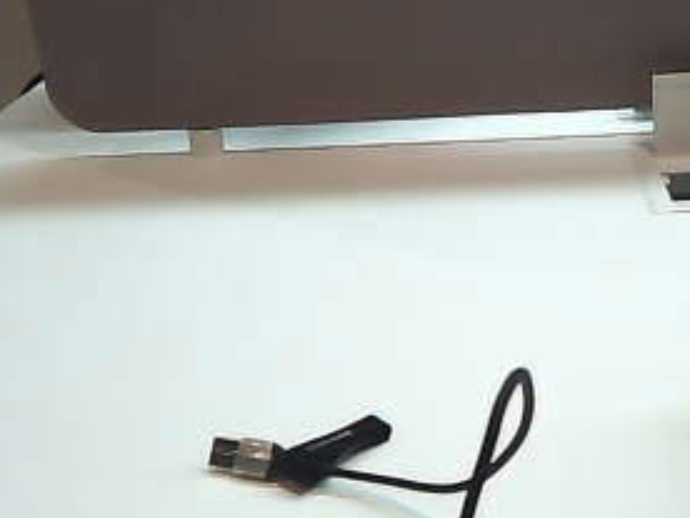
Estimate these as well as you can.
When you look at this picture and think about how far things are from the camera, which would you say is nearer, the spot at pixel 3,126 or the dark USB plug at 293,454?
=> The dark USB plug at 293,454
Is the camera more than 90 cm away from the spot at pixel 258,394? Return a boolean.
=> False
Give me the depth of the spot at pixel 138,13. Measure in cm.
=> 80.9 cm
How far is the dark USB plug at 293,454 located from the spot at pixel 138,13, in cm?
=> 45.3 cm
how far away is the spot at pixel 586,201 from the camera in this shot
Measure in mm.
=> 695 mm
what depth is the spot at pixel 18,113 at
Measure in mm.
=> 1005 mm
